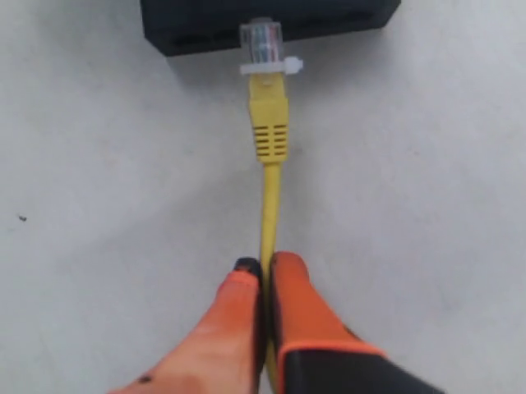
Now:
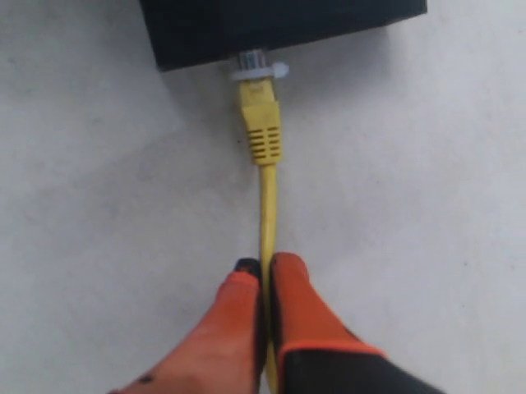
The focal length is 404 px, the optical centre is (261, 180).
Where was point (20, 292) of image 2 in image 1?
[86, 255]
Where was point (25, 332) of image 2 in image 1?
[89, 290]
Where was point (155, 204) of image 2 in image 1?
[190, 182]
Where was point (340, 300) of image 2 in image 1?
[373, 280]
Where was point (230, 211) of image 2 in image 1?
[255, 188]
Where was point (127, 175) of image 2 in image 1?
[167, 157]
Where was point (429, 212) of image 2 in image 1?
[470, 188]
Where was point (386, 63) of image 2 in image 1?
[403, 41]
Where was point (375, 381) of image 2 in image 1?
on the gripper
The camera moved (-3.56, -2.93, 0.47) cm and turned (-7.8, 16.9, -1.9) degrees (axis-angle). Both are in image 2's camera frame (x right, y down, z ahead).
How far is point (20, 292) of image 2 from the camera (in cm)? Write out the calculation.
Same point in image 1: (86, 255)
Lens distortion: small
Corrected for the turn = (86, 255) rotated by (7.8, -16.9, 1.9) degrees = (-79, 199)
Shift in x = -79 - 20 = -99 px
Pixels from centre = -79 - 261 = -340 px
Depth = (focal length * move right - pixels from centre * move ahead) / shift = (404 * (-3.56) - (-340) * 0.47) / (-99) = (-1438.24 - (-159.8)) / (-99) = -1278.44 / (-99) = 12.9 cm
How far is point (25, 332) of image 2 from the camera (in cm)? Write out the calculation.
Same point in image 1: (89, 290)
Lens distortion: small
Corrected for the turn = (89, 290) rotated by (7.8, -16.9, 1.9) degrees = (-73, 239)
Shift in x = -73 - 25 = -98 px
Pixels from centre = -73 - 261 = -334 px
Depth = (focal length * move right - pixels from centre * move ahead) / shift = (404 * (-3.56) - (-334) * 0.47) / (-98) = (-1438.24 - (-156.98)) / (-98) = -1281.26 / (-98) = 13.1 cm
